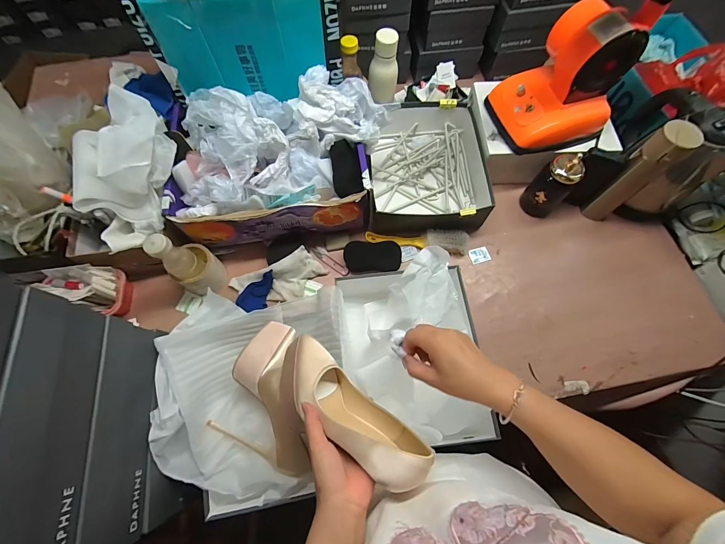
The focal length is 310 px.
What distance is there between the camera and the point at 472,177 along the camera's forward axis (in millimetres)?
779

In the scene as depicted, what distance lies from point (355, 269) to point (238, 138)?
35.1 centimetres

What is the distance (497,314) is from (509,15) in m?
0.72

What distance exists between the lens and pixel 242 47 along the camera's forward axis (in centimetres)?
59.9

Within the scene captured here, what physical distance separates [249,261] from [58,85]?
865 mm

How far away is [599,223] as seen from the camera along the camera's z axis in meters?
0.76

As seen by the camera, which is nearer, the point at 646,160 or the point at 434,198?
the point at 646,160

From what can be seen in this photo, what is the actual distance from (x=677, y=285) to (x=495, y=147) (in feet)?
1.63

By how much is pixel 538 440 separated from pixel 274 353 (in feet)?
1.33

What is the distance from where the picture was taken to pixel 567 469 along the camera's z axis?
0.33 metres

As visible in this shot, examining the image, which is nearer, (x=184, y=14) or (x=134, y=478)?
(x=134, y=478)

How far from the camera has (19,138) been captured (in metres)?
0.60

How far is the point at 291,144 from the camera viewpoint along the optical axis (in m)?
0.66

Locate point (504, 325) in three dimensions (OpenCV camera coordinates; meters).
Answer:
(0.299, 0.113, 0.660)

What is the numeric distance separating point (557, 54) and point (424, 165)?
1.068 feet

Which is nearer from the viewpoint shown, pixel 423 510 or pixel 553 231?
pixel 423 510

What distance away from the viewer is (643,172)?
1.987 ft

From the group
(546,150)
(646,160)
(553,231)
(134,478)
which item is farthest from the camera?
(553,231)

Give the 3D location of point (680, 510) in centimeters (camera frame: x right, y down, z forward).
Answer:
(27.8, 20.9, 27.5)

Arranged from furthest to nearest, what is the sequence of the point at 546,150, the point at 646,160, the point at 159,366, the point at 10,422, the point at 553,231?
the point at 553,231 → the point at 546,150 → the point at 646,160 → the point at 159,366 → the point at 10,422

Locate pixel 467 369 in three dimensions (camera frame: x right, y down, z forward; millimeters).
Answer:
(122, 113, 364)

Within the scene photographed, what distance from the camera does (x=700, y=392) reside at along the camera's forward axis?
64.4 cm

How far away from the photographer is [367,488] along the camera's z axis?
350 mm
